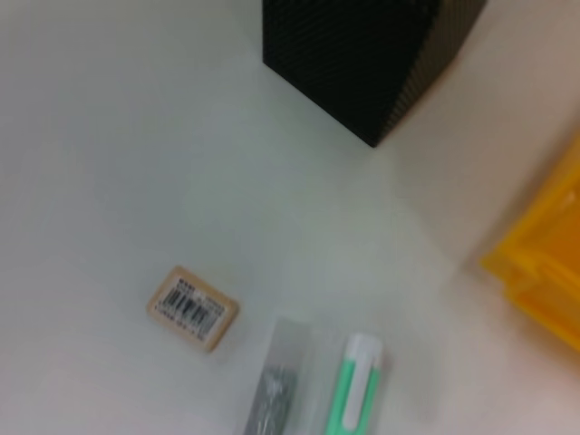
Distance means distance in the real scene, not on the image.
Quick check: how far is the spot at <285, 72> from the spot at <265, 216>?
About 7.3 cm.
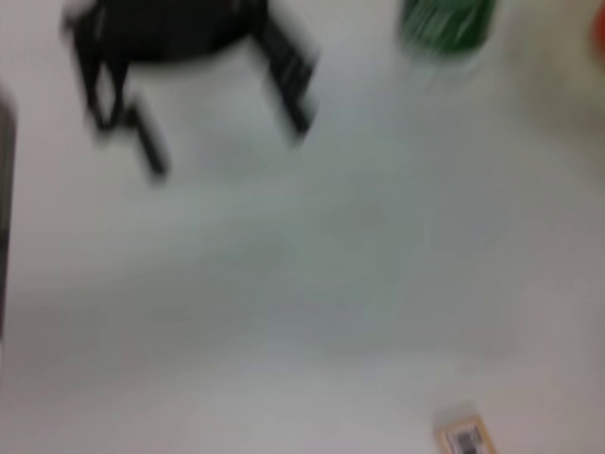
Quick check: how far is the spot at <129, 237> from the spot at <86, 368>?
About 8.3 cm.
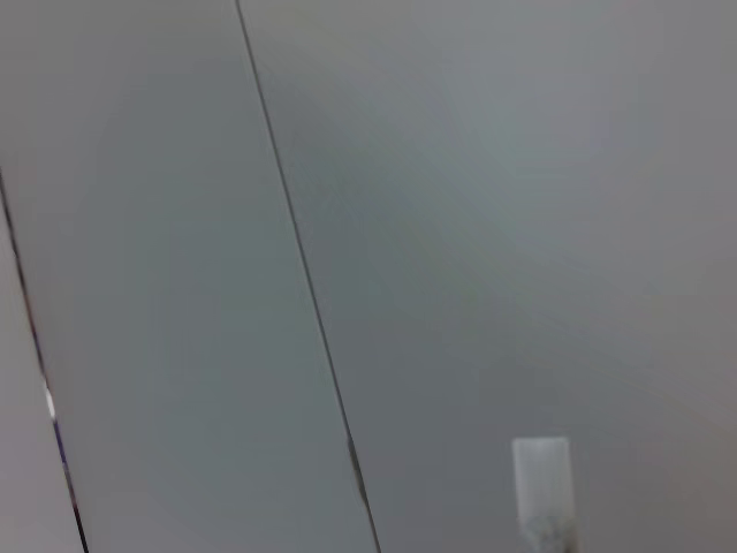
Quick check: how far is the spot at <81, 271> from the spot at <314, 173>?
About 31.7 cm.
